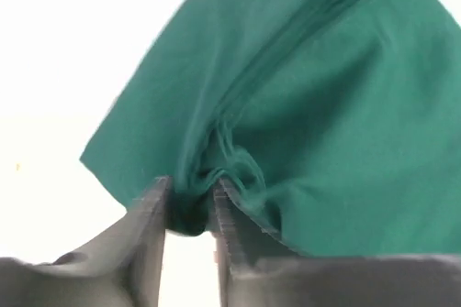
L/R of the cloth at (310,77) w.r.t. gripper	Right
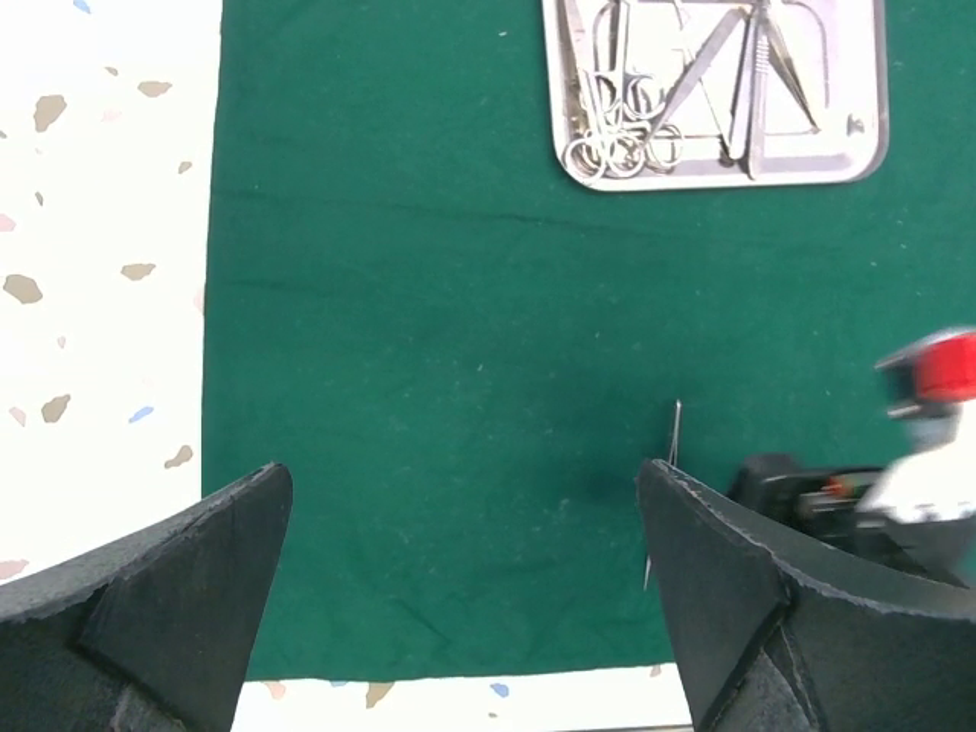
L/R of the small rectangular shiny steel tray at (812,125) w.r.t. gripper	Right
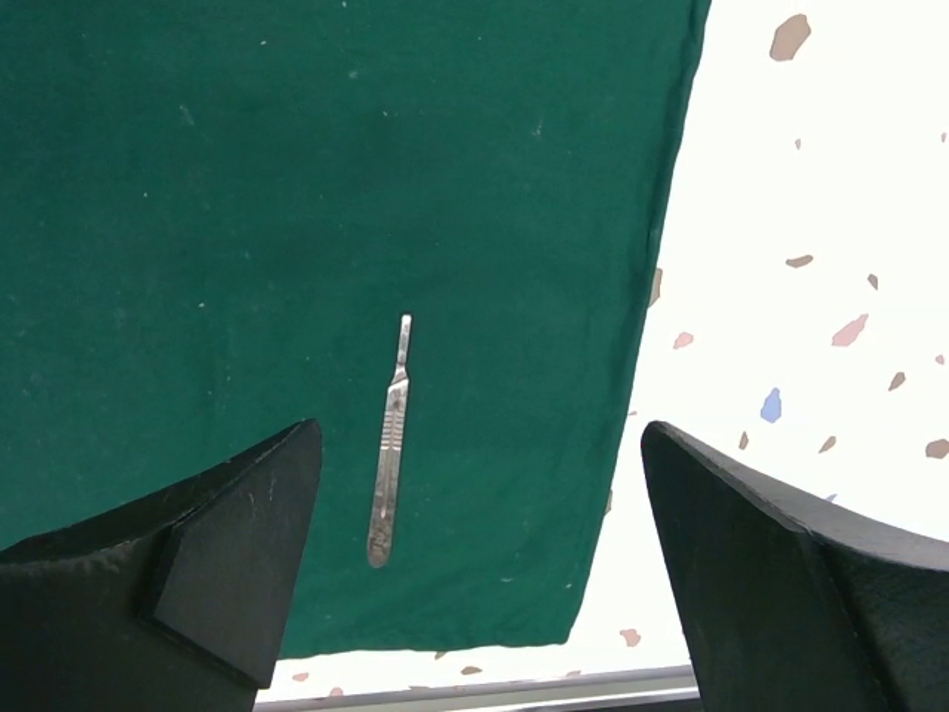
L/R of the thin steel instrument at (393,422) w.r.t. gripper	Left
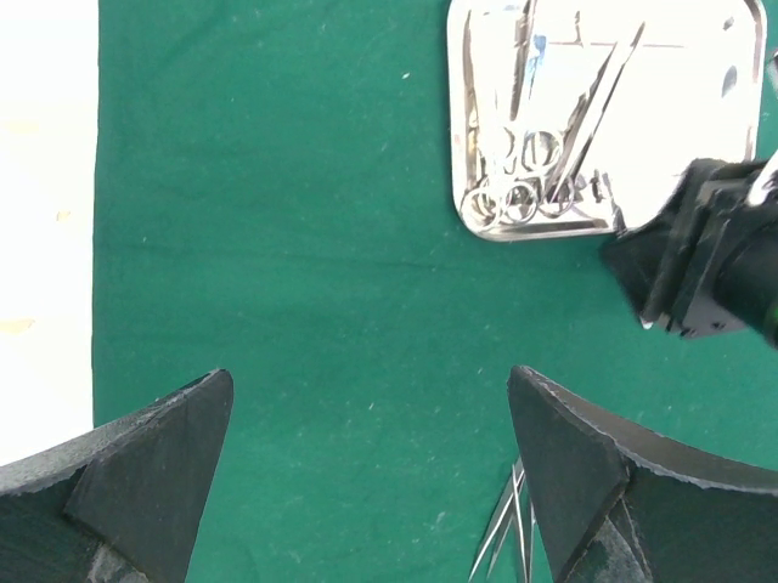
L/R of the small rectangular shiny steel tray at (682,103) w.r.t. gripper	Right
